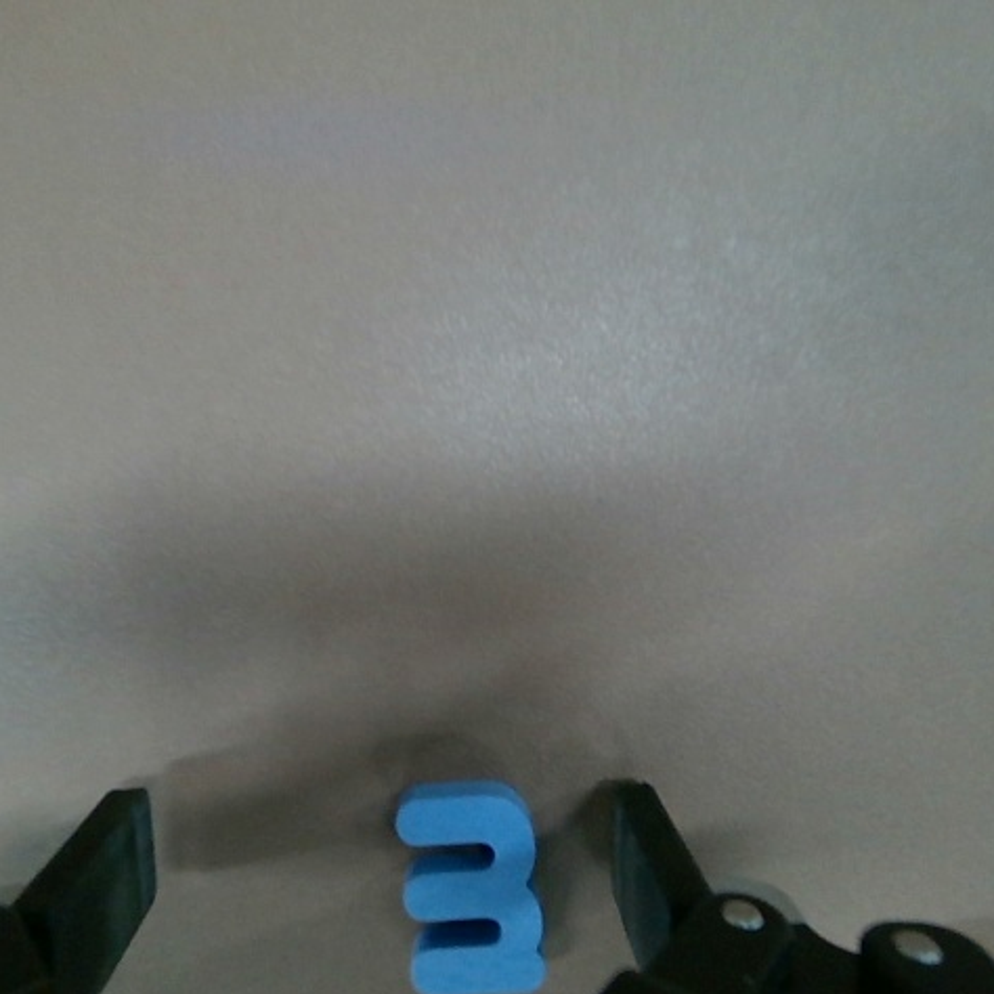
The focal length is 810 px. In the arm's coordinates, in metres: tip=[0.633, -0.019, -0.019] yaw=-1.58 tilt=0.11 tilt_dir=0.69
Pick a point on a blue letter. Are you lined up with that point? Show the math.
Blue letter: pixel (472, 883)
Where the gripper would land: (383, 802)
Offset right in the picture ~ 0.018 m
Offset up in the picture ~ -0.008 m
Picture right, in the arm's axes = (cos(yaw), sin(yaw)) = (cos(-1.58), sin(-1.58)) = (-0.009, -1.000)
Picture up, in the arm's axes = (-sin(yaw), cos(yaw)) = (1.000, -0.009)
Move = offset right * picture right + offset up * picture up = 0.018 * (-0.009, -1.000) + (-0.008) * (1.000, -0.009) = (-0.008, -0.018) m
New position = tip + move = (0.633, -0.019) + (-0.008, -0.018) = (0.625, -0.037) m
Length of the move = sqrt((-0.008)**2 + (-0.018)**2) = 0.01970 m
Lined up (within 0.02 m)? 0.01970 < 0.02, so yes
